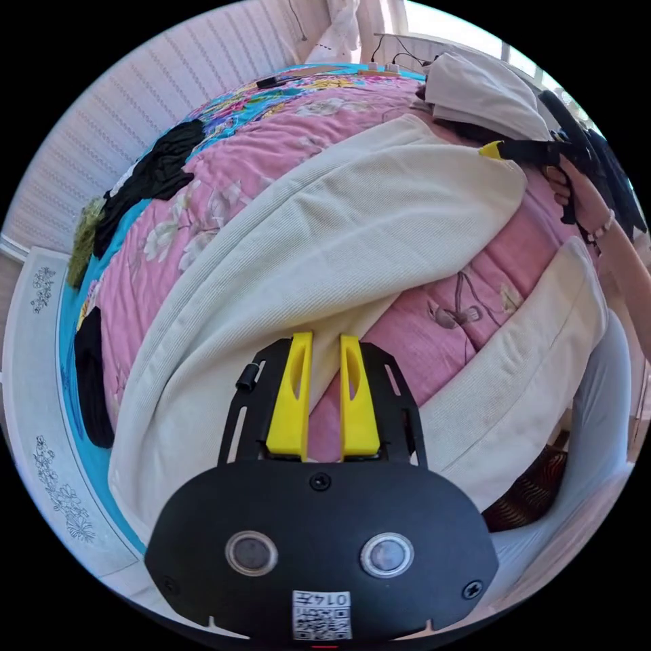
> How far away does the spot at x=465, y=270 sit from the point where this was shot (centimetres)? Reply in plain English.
Approximately 17 cm.
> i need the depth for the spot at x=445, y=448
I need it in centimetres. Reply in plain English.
Approximately 13 cm.
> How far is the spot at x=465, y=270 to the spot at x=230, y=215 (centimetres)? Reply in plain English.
Approximately 30 cm.
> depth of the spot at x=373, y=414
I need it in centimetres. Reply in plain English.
I'd estimate 7 cm.
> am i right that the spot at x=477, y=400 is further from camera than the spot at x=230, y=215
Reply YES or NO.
NO
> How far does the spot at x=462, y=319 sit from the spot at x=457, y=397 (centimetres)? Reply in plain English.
That's roughly 8 cm.
